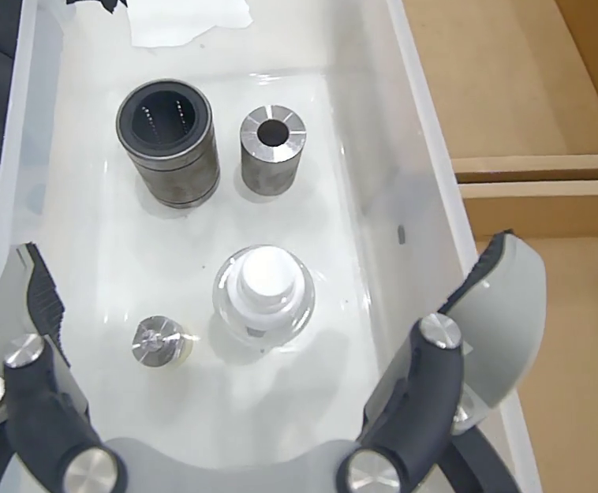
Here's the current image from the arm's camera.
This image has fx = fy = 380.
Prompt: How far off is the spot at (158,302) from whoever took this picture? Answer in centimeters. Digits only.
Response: 23.0

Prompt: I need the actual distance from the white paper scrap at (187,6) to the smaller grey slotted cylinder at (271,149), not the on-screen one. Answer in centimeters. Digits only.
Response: 10.7

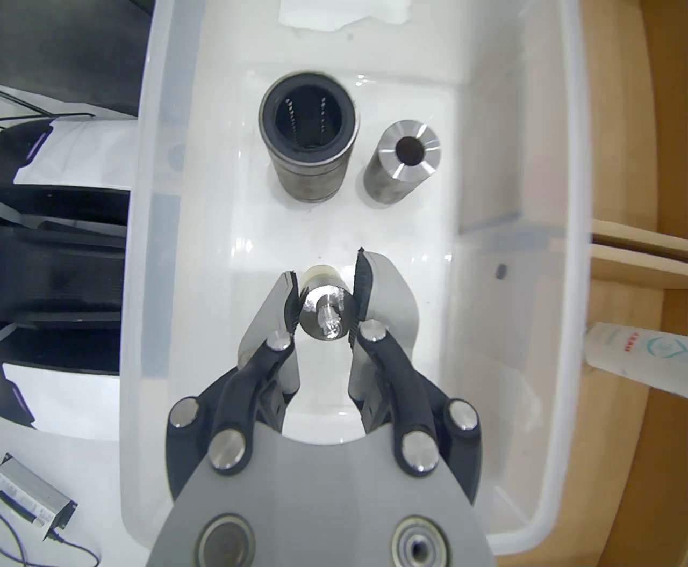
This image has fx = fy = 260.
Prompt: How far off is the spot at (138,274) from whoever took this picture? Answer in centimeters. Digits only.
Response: 10.0

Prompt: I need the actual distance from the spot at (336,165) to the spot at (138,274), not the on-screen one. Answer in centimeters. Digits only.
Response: 10.5

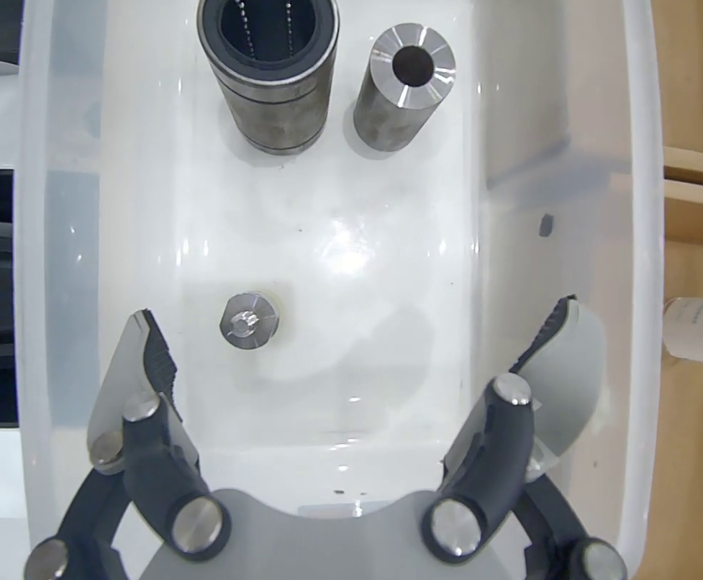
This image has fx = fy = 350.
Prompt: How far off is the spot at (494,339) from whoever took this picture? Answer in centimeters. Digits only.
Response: 19.5

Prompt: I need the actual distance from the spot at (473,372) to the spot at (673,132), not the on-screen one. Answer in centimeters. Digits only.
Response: 20.6

